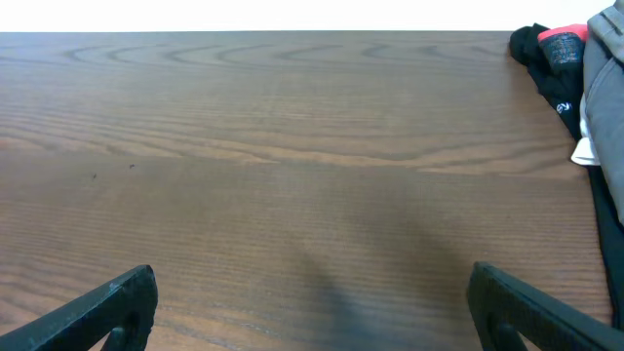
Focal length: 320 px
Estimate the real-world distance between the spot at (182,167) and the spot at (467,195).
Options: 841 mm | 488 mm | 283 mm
283 mm

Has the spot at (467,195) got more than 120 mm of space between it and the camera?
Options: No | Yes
Yes

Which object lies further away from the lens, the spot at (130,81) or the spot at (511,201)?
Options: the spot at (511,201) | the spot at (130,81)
the spot at (130,81)

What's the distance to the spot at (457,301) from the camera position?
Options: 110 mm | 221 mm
221 mm

